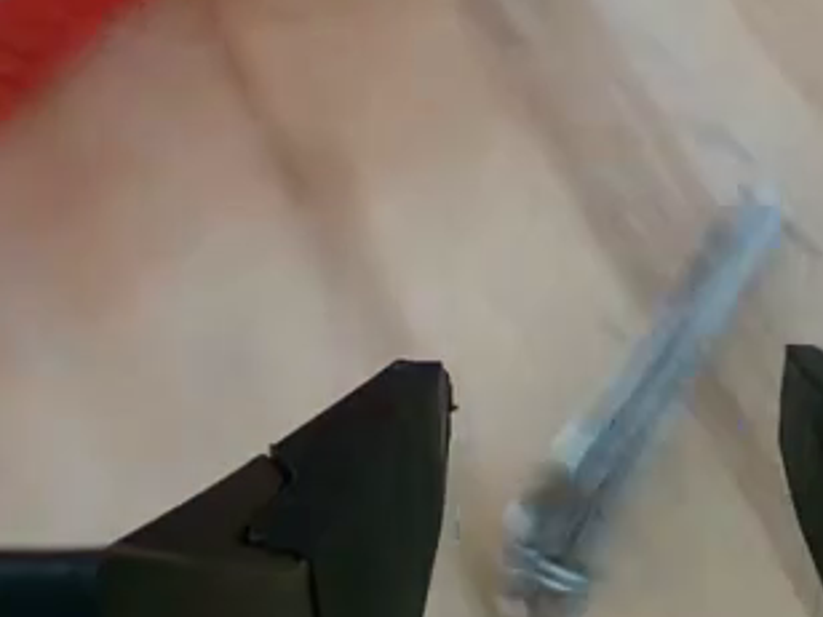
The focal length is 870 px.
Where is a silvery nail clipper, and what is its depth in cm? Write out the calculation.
Location: (645, 391)
Edges: (516, 614), (747, 190)
Size in pixels = √((747 − 516)² + (614 − 190)²) = 483 px
Actual size ≈ 8.5 cm
Distance = focal length × actual size / size in pixels = 870 × 8.5 / 483 = 15.3 cm
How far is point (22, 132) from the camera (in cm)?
18.1
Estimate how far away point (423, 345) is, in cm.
15.9
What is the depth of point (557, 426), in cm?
15.2
